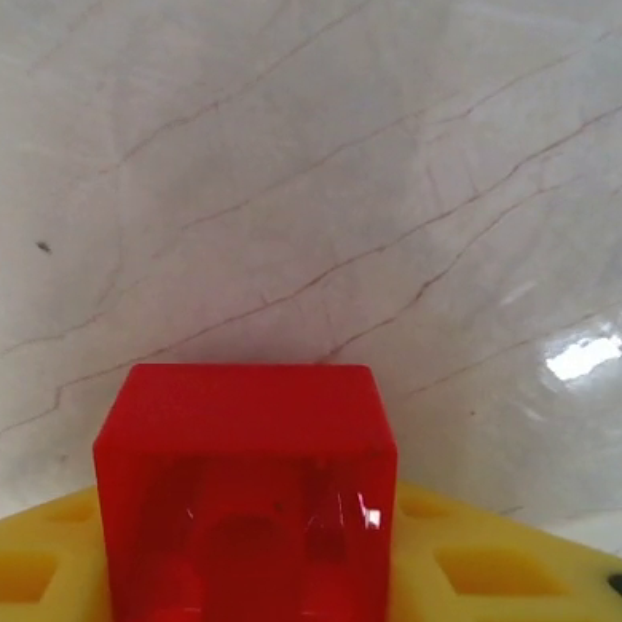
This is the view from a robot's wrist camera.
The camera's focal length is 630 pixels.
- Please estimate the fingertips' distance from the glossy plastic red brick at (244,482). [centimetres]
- 2.8 cm.
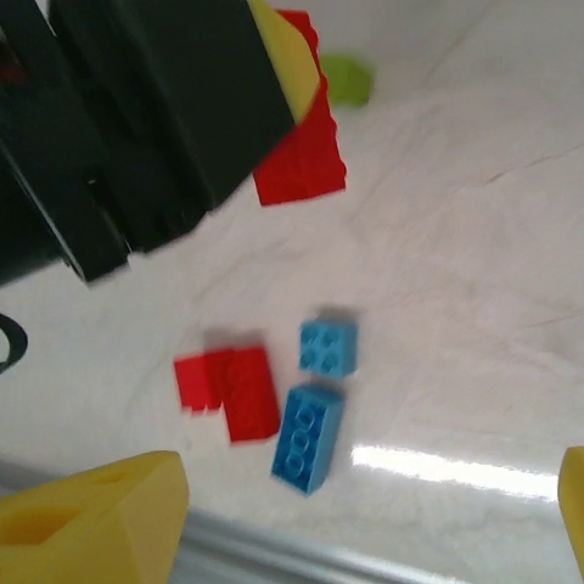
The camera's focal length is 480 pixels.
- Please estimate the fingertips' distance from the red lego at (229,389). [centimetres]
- 25.9 cm.
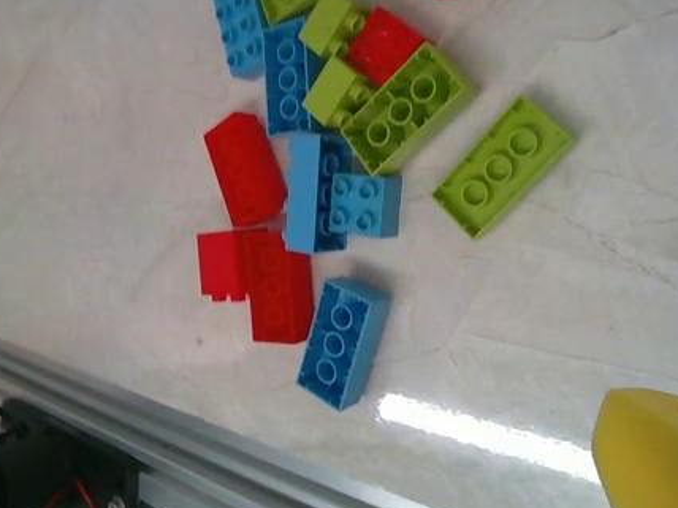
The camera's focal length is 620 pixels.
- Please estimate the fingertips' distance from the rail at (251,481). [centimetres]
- 34.4 cm.
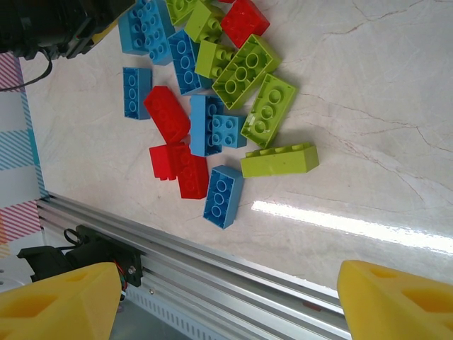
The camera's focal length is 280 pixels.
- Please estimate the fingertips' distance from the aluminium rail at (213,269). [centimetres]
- 29.9 cm.
